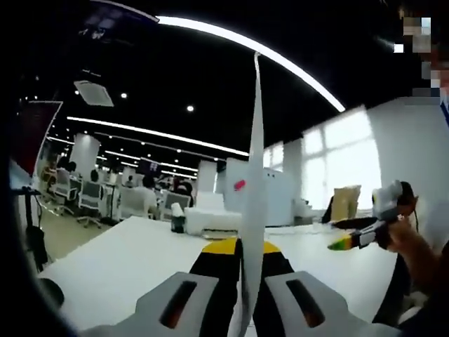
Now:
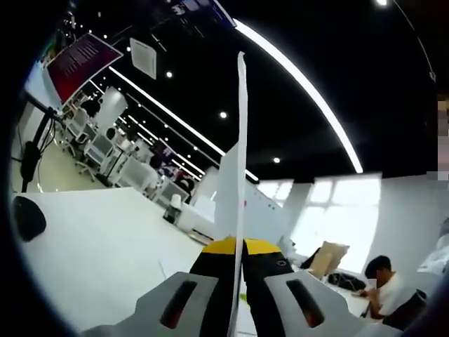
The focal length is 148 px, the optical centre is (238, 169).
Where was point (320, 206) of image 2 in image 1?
[318, 155]
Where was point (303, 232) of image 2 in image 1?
[311, 187]
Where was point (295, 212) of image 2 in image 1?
[296, 171]
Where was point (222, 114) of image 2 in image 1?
[189, 108]
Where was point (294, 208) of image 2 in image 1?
[294, 168]
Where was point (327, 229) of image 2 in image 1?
[333, 175]
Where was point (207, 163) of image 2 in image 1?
[196, 160]
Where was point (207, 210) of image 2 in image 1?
[213, 205]
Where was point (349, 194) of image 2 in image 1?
[340, 135]
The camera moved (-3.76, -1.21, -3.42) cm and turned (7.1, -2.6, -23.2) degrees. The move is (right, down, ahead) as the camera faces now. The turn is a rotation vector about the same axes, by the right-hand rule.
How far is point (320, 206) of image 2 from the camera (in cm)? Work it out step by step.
Match in image 1: (318, 155)
Lens distortion: too large to triangulate
Depth ≈ 262.0 cm
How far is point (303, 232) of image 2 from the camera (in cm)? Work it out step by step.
Match in image 1: (311, 187)
Lens distortion: too large to triangulate
Depth ≈ 254.7 cm
